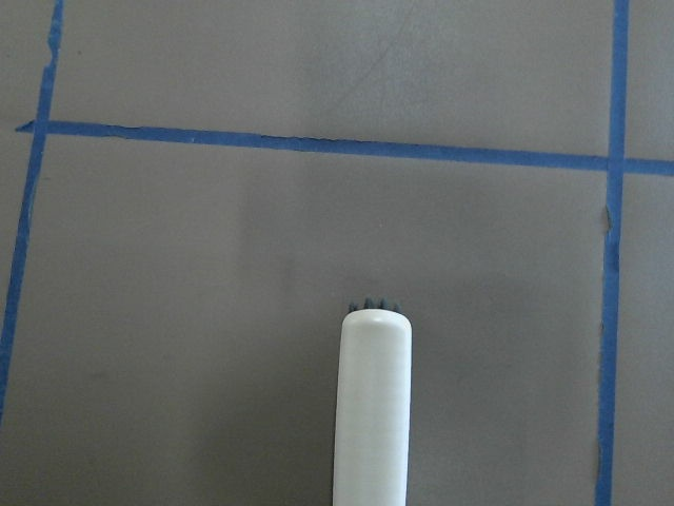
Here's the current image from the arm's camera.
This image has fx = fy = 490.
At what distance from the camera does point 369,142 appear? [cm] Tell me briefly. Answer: From the lens, point 369,142 is about 33.7 centimetres away.
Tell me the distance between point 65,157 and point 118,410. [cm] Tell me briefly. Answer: The distance separating point 65,157 and point 118,410 is roughly 18.3 centimetres.
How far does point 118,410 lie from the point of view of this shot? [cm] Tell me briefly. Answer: Point 118,410 has a depth from the camera of 33.2 centimetres.
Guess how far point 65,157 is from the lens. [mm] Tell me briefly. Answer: The range from the camera to point 65,157 is 350 millimetres.
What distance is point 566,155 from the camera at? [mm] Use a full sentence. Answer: Seen from the camera, point 566,155 lies at a depth of 327 millimetres.
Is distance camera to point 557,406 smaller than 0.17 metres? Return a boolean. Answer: False
